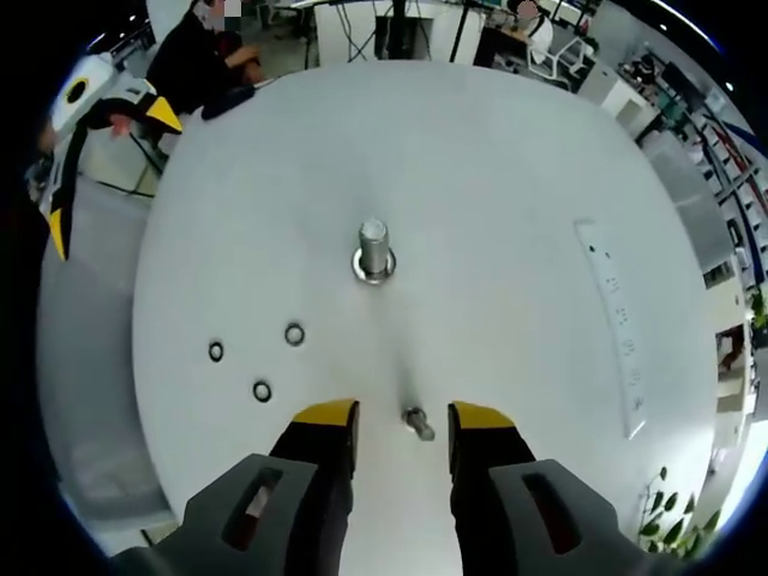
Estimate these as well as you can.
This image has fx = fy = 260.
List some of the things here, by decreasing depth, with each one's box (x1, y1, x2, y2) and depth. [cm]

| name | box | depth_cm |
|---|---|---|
| metal ring | [352, 247, 396, 286] | 20.1 |
| small metal bolt | [284, 323, 305, 347] | 19.8 |
| small metal bolt | [209, 341, 224, 362] | 18.7 |
| small metal bolt | [352, 218, 396, 284] | 18.2 |
| small metal bolt | [252, 380, 272, 403] | 18.1 |
| silver metal cylinder | [359, 218, 389, 276] | 15.5 |

